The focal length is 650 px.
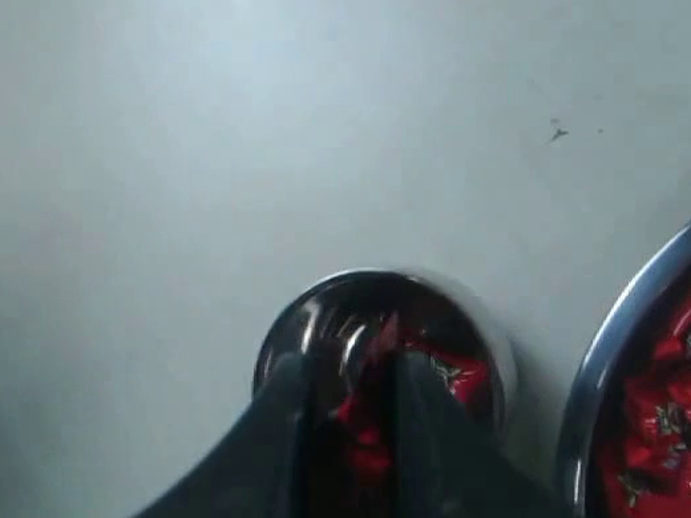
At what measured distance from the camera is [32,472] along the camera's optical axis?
28.8cm

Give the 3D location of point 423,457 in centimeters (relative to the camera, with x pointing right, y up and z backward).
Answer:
(1.0, -2.5, -8.4)

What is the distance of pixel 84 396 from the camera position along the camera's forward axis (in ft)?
0.937

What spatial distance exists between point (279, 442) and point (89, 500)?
22.9 centimetres

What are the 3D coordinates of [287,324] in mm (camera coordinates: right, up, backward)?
(-16, -18, -179)

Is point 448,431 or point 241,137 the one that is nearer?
point 448,431

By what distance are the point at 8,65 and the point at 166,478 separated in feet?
0.685

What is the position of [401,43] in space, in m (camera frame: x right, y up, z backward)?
(0.023, 0.089, -0.267)

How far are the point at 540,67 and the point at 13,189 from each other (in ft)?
0.789

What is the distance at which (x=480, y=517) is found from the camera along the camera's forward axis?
6.9cm

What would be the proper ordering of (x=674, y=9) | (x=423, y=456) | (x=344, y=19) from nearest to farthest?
(x=423, y=456) < (x=674, y=9) < (x=344, y=19)

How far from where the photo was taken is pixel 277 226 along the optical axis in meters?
0.272

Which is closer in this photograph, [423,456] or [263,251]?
[423,456]

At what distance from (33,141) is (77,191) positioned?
0.036 metres

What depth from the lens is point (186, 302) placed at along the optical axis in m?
0.279

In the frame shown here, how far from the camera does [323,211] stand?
0.268 metres

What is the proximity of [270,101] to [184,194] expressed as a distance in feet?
0.181

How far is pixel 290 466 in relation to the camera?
3.19 inches

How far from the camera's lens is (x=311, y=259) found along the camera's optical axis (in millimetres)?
267

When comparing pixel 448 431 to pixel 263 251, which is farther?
pixel 263 251

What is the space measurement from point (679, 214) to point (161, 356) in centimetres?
20.9

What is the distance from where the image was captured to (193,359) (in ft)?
0.902

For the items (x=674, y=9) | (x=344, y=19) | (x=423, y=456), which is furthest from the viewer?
(x=344, y=19)
